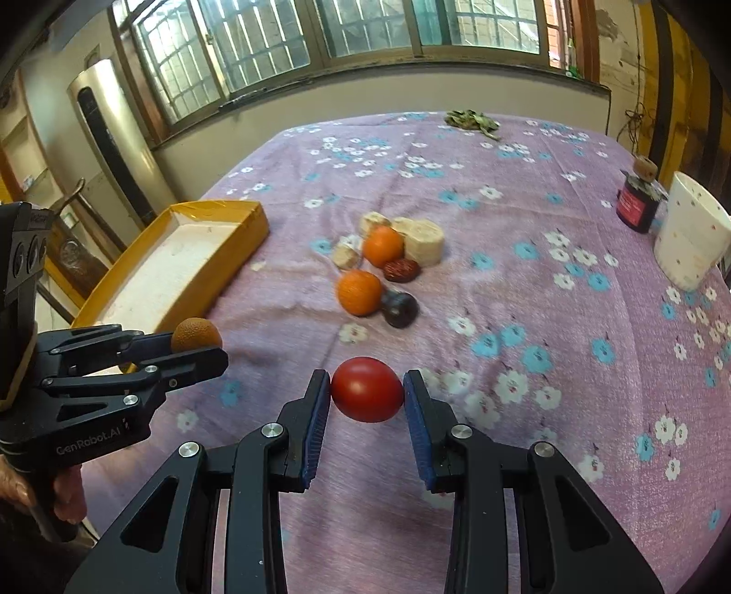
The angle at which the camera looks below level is 49 deg.
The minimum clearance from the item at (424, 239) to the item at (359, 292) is 0.040 meters.
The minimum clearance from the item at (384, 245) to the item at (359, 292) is 0.026 meters.
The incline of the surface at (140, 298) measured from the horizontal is 3 deg.
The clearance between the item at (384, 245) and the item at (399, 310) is 0.037 meters.
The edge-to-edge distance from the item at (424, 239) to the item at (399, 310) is 0.039 meters.
